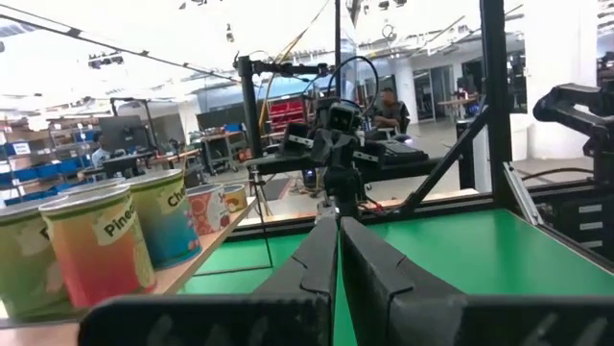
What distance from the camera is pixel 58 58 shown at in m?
4.55

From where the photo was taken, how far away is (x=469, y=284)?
45.6 centimetres

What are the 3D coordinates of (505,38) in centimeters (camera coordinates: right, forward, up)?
(40.9, 64.3, 28.6)

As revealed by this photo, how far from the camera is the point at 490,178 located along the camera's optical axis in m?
0.72

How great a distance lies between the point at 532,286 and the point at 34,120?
6.11 metres

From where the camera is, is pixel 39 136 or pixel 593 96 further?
pixel 39 136

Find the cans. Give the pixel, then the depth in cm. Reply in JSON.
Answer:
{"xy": [97, 244], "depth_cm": 24.8}

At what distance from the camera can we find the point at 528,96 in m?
3.64

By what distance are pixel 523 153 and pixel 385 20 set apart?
8.489 ft

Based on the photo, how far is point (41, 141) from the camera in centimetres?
462.5

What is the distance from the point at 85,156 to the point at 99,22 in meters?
2.19

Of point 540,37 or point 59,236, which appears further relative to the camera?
point 540,37

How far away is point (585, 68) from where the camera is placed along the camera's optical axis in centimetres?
330.2

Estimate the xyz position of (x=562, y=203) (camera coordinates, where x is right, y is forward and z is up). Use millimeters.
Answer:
(567, 689, -61)

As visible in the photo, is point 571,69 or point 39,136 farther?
point 39,136

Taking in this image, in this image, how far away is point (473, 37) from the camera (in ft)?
14.70

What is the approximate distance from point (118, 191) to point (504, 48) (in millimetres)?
745

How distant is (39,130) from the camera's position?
4.60m
